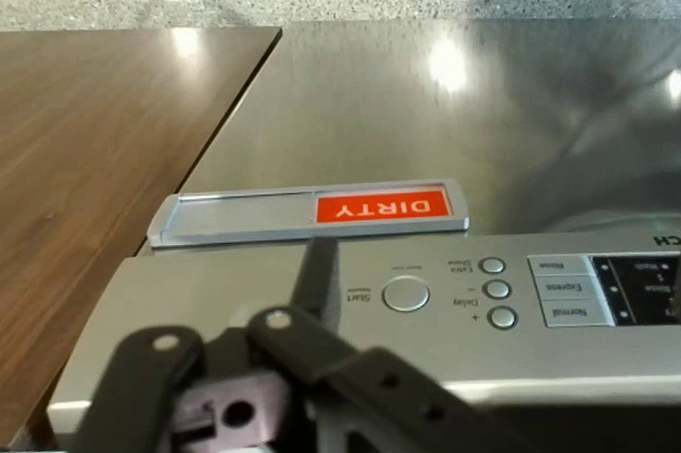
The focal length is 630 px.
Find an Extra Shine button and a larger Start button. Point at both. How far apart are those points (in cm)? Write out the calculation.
Extra Shine button: pixel (492, 264), depth ≈ 29.7 cm
Larger Start button: pixel (405, 293), depth ≈ 28.4 cm
Gap across the image ≈ 4.3 cm
Depth gap = 29.7 - 28.4 = 1.3 cm
Total distance = √(gap across the image² + depth gap²) = √(4.3² + 1.3²) = 4.5 cm
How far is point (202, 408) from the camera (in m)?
0.110
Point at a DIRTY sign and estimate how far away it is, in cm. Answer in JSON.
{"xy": [384, 206], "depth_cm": 36.5}
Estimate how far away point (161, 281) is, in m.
0.305
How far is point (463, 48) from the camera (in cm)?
75.4
